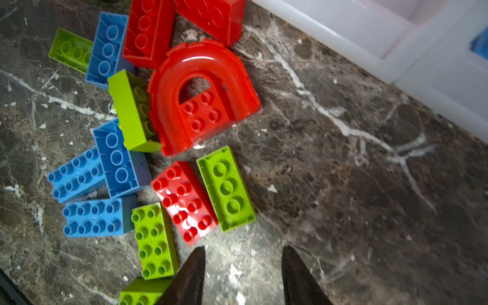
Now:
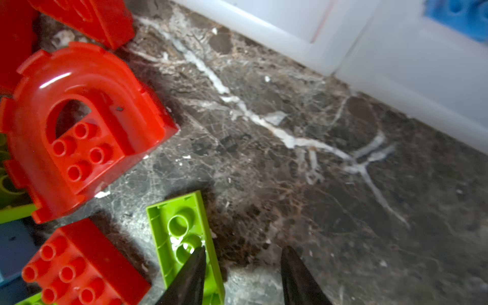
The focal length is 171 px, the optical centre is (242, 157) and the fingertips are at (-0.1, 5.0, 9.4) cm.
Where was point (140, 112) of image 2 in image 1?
[240, 92]
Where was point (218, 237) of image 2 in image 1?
[278, 192]
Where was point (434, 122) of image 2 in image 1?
[475, 131]
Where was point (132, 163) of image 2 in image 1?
[226, 127]
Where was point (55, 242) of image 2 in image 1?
[174, 168]
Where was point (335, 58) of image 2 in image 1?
[397, 71]
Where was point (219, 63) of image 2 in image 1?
[300, 65]
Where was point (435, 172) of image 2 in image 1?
[467, 174]
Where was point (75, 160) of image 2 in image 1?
[197, 117]
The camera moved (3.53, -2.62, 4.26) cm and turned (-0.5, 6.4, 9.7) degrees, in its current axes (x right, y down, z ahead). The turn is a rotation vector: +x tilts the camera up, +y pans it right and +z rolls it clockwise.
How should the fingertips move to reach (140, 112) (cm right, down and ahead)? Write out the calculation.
In image 1: (240, 92)
Lens distortion: small
With the camera's turn undone = (240, 92) rotated by (0.5, -6.4, -9.7) degrees = (210, 92)
Parallax in x = 210 − 140 = 70 px
Pixels from centre = 210 − 242 = -32 px
Depth = (focal length × move right − pixels from centre × move ahead) / parallax = (171 × 3.53 − (-32) × 4.26) / 70 = (603.63 − (-136.32)) / 70 = 739.95 / 70 = 10.6 cm
Right of the camera ≈ -6.3 cm
Down from the camera ≈ -2.6 cm
Offset = (right, down, depth) − fingertips = (-6.3, -2.6, 10.6) − (-0.1, 5.0, 9.4) = (-6.2, -7.6, 1.2) cm
Would closing now pinch that exact spot? no
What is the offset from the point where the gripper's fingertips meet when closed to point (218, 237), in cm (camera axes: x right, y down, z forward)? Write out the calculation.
In image 1: (278, 192)
Lens distortion: small
With the camera's turn undone = (278, 192) rotated by (0.5, -6.4, -9.7) degrees = (264, 185)
Parallax in y = 185 − 237 = -52 px
Pixels from centre = 185 − 157 = 28 px
Depth = (focal length × move down − pixels from centre × move ahead) / parallax = (171 × (-2.62) − 28 × 4.26) / (-52) = (-448.02 − 119.28) / (-52) = -567.3 / (-52) = 10.9 cm
Right of the camera ≈ -1.5 cm
Down from the camera ≈ 4.8 cm
Offset = (right, down, depth) − fingertips = (-1.5, 4.8, 10.9) − (-0.1, 5.0, 9.4) = (-1.4, -0.2, 1.5) cm
Would closing now pinch that exact spot? maybe
